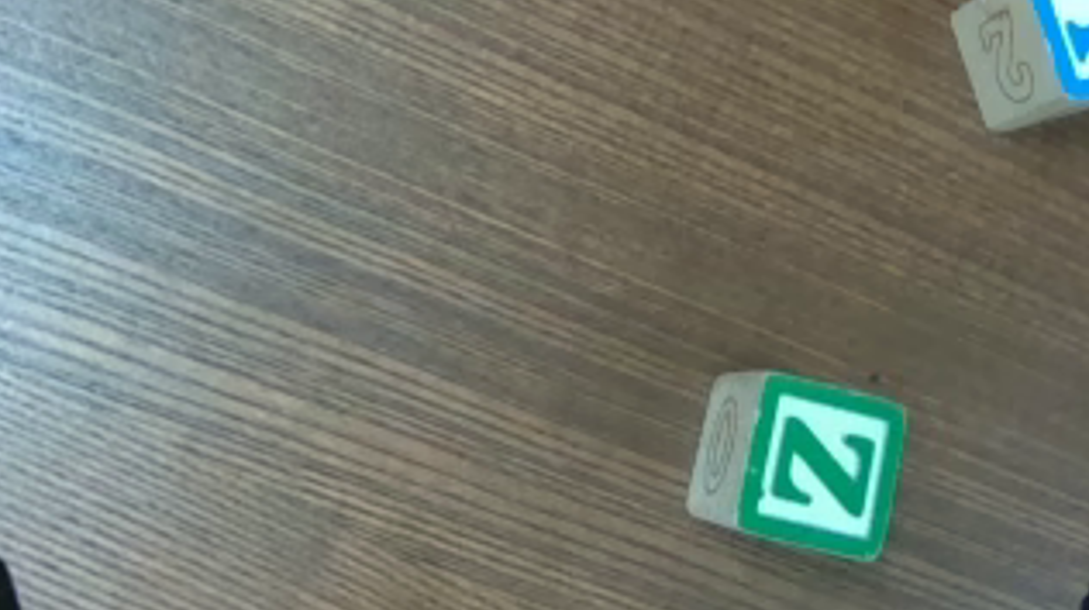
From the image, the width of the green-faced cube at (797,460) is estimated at 4 cm.
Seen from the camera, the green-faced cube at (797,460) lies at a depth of 21 cm.
